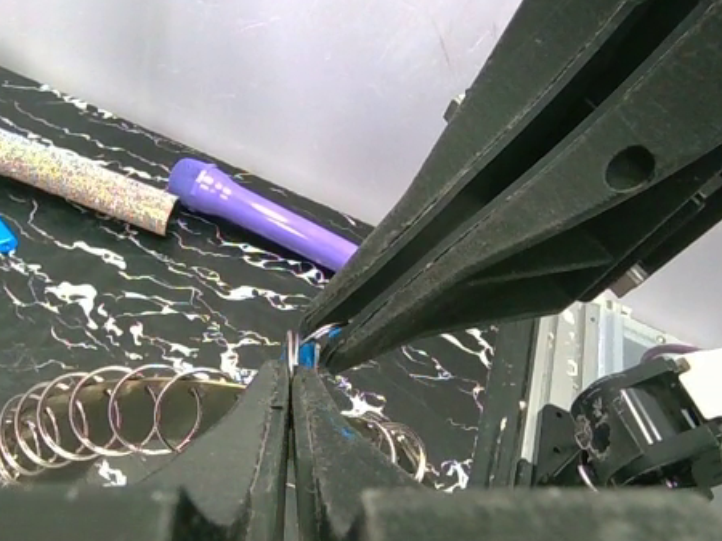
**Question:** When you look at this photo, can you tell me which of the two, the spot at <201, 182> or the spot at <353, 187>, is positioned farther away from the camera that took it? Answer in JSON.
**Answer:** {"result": "spot at <353, 187>"}

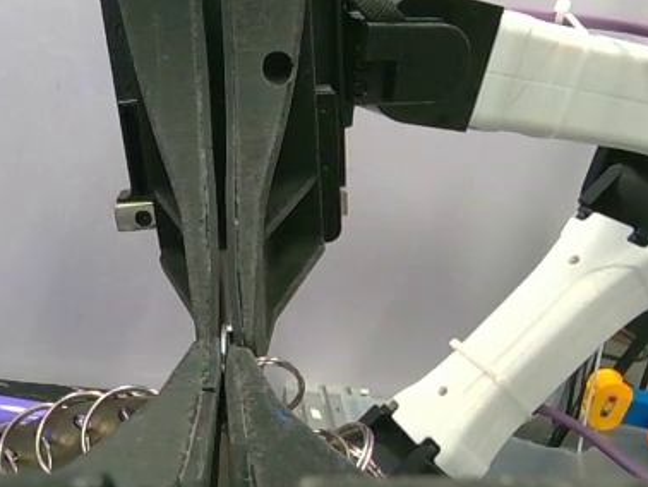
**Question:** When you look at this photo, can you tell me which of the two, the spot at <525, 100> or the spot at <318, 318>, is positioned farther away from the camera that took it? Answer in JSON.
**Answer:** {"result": "spot at <318, 318>"}

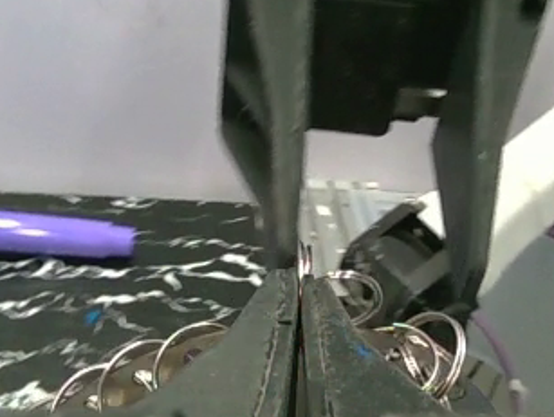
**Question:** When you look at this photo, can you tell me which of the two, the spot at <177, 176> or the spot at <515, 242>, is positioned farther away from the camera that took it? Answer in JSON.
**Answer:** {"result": "spot at <177, 176>"}

